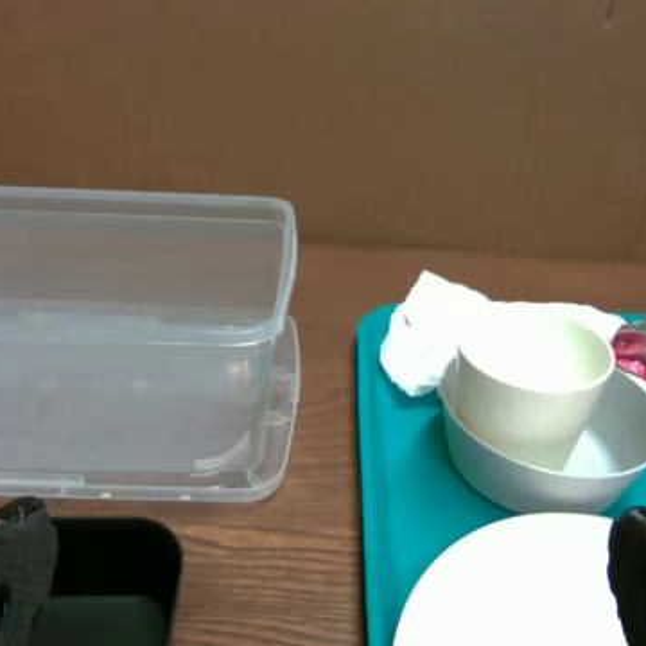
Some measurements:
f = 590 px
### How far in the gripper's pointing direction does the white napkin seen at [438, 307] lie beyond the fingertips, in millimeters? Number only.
337

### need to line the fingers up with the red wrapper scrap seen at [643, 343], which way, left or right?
right

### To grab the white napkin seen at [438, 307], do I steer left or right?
right

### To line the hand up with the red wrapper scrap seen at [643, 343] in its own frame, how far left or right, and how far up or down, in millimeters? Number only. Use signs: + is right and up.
214, -118

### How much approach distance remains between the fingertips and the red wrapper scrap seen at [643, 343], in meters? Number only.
0.286

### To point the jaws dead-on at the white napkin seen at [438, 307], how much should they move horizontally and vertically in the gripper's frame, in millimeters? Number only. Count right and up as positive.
78, -114

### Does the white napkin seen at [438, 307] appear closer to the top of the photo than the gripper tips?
yes

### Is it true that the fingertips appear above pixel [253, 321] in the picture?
no

